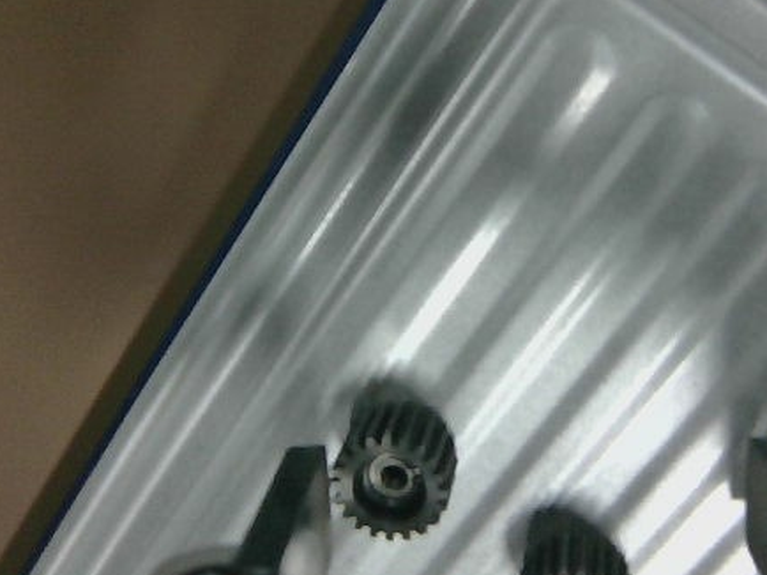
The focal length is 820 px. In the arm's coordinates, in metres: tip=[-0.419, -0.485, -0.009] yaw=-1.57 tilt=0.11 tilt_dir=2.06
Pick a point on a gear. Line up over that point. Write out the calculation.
Gear: pixel (573, 565)
Where the gripper would land: (534, 473)
Gap right in the image ≈ 0.007 m
Gap up in the image ≈ -0.009 m
Image right, in the arm's axes = (cos(yaw), sin(yaw)) = (cos(-1.57), sin(-1.57)) = (0.001, -1.000)
Image up, in the arm's axes = (-sin(yaw), cos(yaw)) = (1.000, 0.001)
Move = gap right × image right + gap up × image up = 0.007 × (0.001, -1.000) + (-0.009) × (1.000, 0.001) = (-0.009, -0.007) m
Target = tip + move = (-0.419, -0.485) + (-0.009, -0.007) = (-0.428, -0.492) m
Distance to move = √((-0.009)² + (-0.007)²) = 0.011 m
Already lined up (within 0.02 m)? 0.011 < 0.02, so yes
